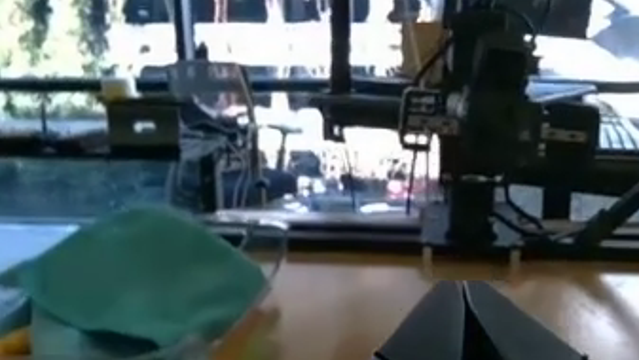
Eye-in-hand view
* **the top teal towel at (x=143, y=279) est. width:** 15.5 cm
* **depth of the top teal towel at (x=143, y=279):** 45.7 cm
